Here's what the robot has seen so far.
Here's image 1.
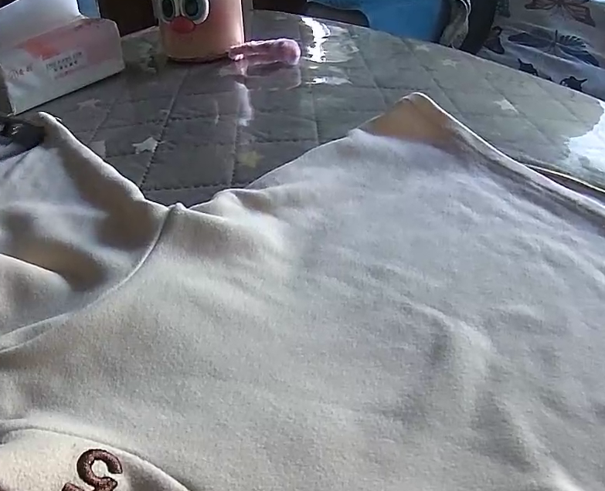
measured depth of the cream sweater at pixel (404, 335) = 23.1 centimetres
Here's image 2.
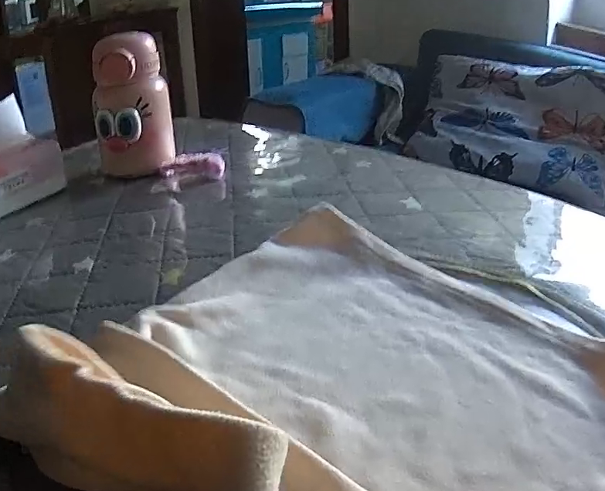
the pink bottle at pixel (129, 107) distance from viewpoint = 55.9 centimetres
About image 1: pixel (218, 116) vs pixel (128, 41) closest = pixel (218, 116)
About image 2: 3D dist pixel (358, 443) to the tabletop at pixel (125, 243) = 27.6 centimetres
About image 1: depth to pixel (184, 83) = 49.0 centimetres
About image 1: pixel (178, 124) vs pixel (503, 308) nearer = pixel (503, 308)
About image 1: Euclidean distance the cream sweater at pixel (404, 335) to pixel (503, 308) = 5.2 centimetres
